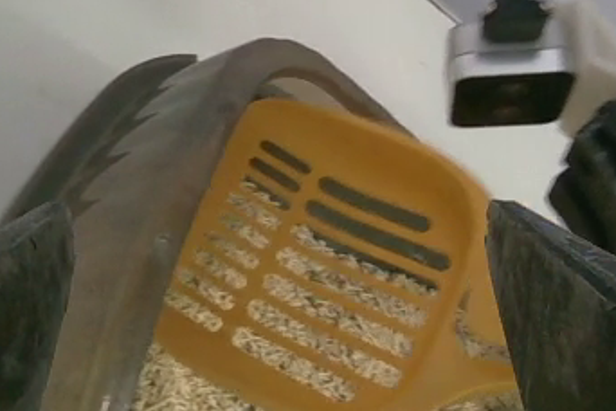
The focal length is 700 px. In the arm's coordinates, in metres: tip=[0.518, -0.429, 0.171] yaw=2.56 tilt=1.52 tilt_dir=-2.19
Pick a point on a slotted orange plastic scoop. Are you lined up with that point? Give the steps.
Slotted orange plastic scoop: pixel (361, 228)
Going straight down, the gripper lands at: (41, 386)
Offset right in the picture ≈ 0.061 m
Offset up in the picture ≈ 0.035 m
Picture right, in the arm's axes = (cos(yaw), sin(yaw)) = (cos(2.56), sin(2.56)) = (-0.836, 0.549)
Picture up, in the arm's axes = (-sin(yaw), cos(yaw)) = (-0.549, -0.836)
Move = offset right * picture right + offset up * picture up = 0.061 * (-0.836, 0.549) + 0.035 * (-0.549, -0.836) = (-0.070, 0.004) m
Goal = tip + move = (0.518, -0.429) + (-0.070, 0.004) = (0.448, -0.425) m
Length of the move = sqrt((-0.070)^2 + 0.004^2) = 0.070 m
Lined up (within 0.02 m)? 0.070 >= 0.02, so no
